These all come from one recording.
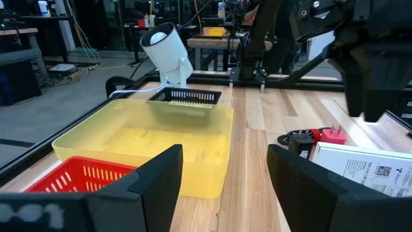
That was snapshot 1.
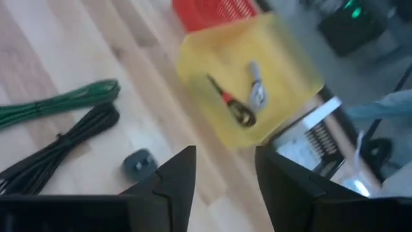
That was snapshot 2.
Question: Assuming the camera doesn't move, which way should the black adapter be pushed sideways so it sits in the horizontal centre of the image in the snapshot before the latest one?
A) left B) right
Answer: A

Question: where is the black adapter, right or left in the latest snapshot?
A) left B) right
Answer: A

